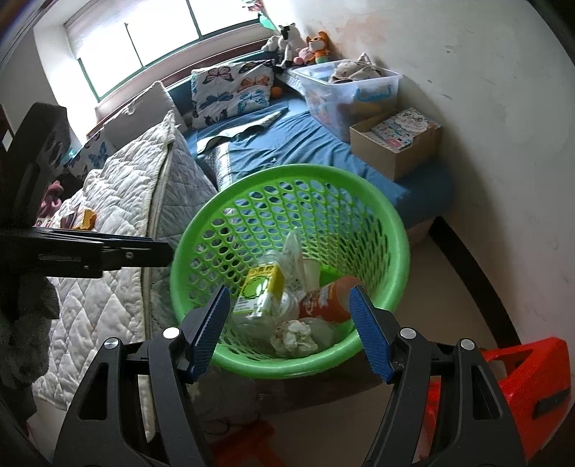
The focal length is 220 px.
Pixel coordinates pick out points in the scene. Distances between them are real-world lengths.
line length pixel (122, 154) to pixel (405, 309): 1075 mm
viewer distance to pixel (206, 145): 1053 mm
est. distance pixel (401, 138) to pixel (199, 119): 1287 mm
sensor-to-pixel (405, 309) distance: 705 mm
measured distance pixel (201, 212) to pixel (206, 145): 931 mm
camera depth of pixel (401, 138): 604 mm
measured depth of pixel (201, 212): 290 mm
